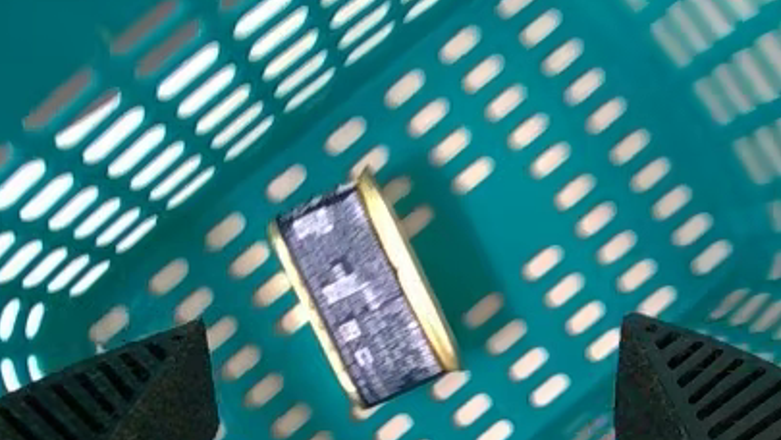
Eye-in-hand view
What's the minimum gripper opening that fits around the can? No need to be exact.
0.05 m
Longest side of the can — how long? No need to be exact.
It measures roughly 0.09 m.
